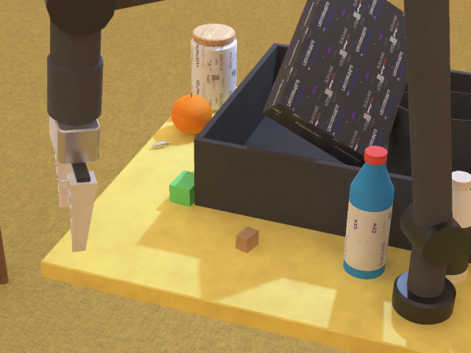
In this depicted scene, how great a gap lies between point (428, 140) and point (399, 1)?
3.72 metres

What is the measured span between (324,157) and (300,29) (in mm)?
264

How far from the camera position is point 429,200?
3.658ft

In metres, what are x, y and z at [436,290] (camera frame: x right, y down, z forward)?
(0.266, 0.150, 1.194)

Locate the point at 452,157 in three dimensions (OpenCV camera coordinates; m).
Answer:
(0.332, -0.030, 1.381)

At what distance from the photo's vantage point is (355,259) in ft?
4.18

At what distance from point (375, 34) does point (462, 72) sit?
0.25 metres

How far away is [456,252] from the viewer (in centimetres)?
115.4

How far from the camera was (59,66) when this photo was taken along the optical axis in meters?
0.88

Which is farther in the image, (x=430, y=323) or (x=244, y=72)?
(x=244, y=72)

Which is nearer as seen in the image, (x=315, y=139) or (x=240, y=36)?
(x=315, y=139)

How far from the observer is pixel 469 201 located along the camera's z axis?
48.19 inches

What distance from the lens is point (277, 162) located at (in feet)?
4.43

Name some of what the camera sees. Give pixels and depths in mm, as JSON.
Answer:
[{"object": "bottle", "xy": [369, 217], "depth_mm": 1232}, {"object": "block", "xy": [182, 189], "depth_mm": 1429}]

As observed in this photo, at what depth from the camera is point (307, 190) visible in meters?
1.36

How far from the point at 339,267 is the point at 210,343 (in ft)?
3.85

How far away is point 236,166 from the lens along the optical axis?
1381 millimetres

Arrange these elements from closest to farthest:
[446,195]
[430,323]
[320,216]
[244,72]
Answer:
[446,195], [430,323], [320,216], [244,72]
